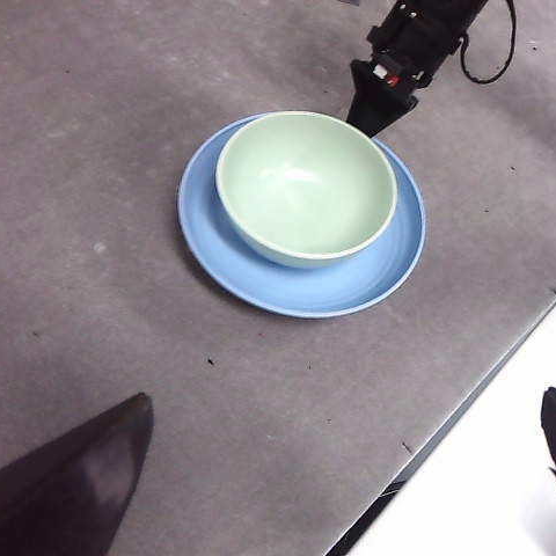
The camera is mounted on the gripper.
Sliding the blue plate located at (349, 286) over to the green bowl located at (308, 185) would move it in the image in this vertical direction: up.
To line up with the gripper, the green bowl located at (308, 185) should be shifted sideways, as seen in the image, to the right.
